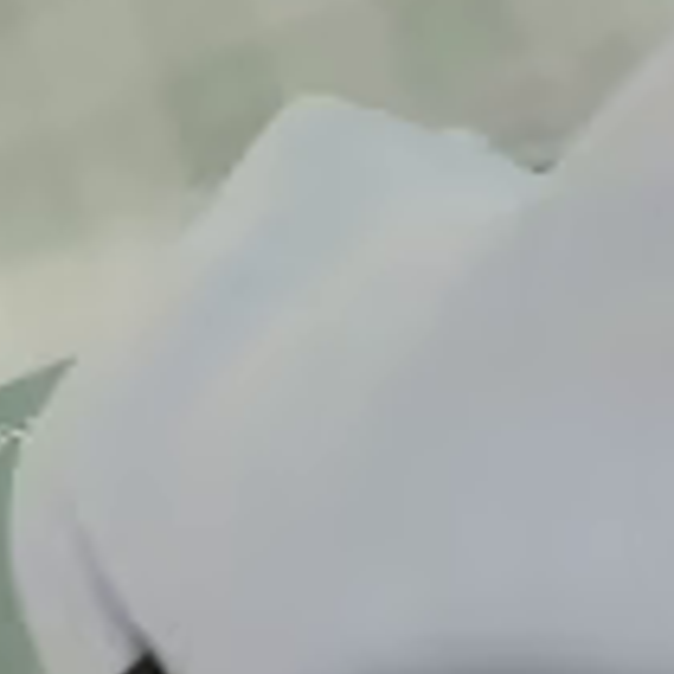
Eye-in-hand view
**Question:** Work out how far the point at (446, 73) is from the camera's viewpoint.
**Answer:** 52.2 cm

**Question:** Let me know the depth of the point at (112, 67).
**Answer:** 54.3 cm

**Question:** Along the viewing direction, how far away is the point at (60, 182)?
**Answer:** 55.0 cm

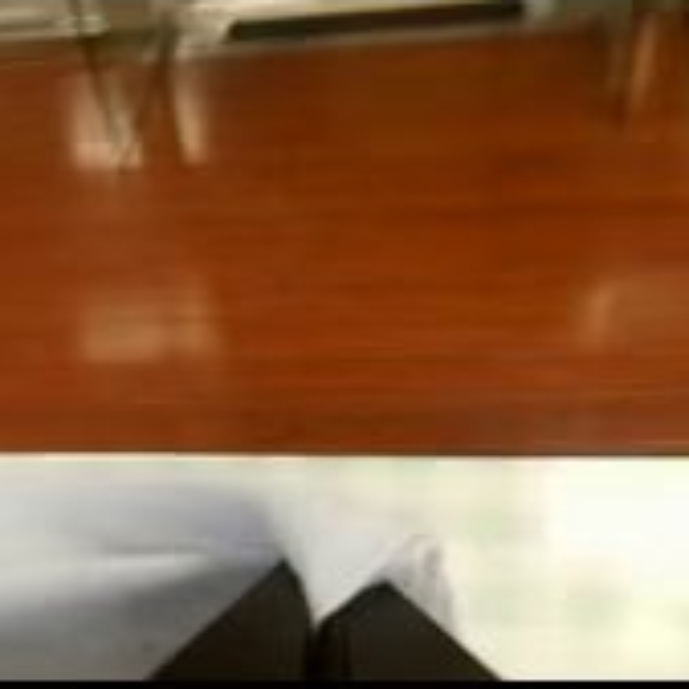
**Question:** Work out how far the point at (307, 585) is from the camera's viewpoint.
**Answer:** 16.9 cm

**Question:** Let me know the depth of the point at (209, 638).
**Answer:** 14.2 cm

**Question:** Along the viewing direction, how far away is the point at (275, 593)?
**Answer:** 16.2 cm

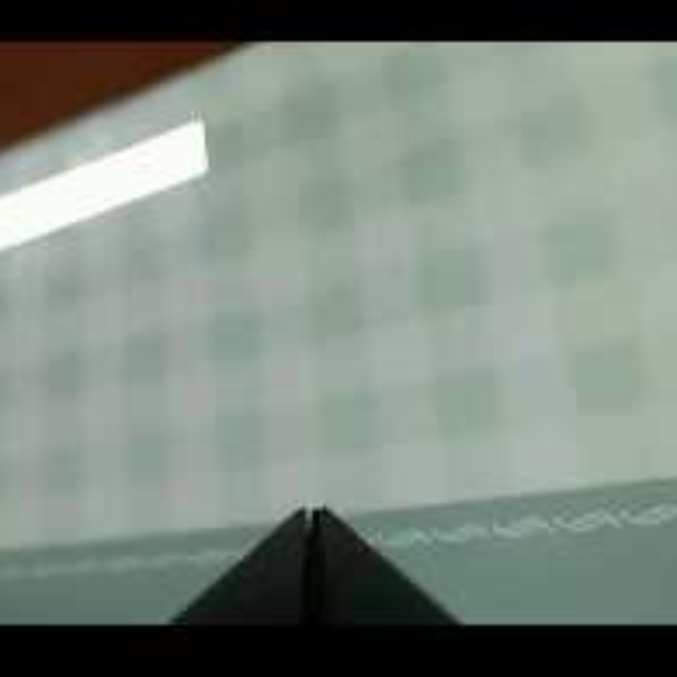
**Question:** Work out how far the point at (296, 453) is from the camera's viewpoint.
**Answer:** 52.6 cm

**Question:** Let me know the depth of the point at (446, 206).
**Answer:** 52.1 cm

**Question:** Along the viewing direction, how far away is the point at (85, 512)?
**Answer:** 58.6 cm

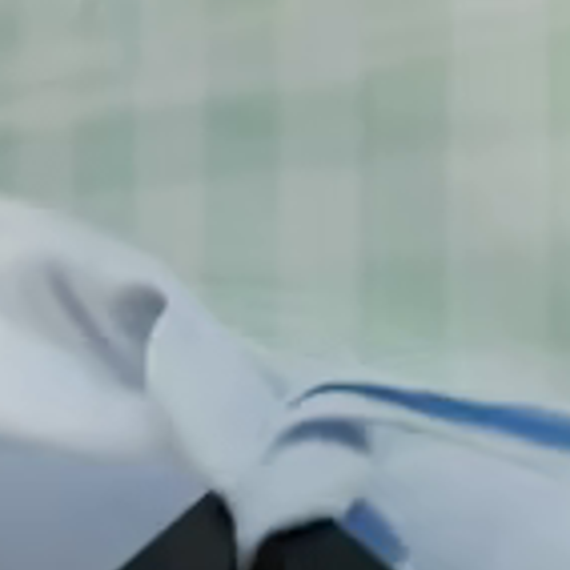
**Question:** Work out how far the point at (419, 363) is from the camera's viewpoint.
**Answer:** 39.1 cm

**Question:** Let me know the depth of the point at (523, 563).
**Answer:** 31.6 cm

**Question:** Along the viewing direction, how far away is the point at (503, 26)?
**Answer:** 39.4 cm

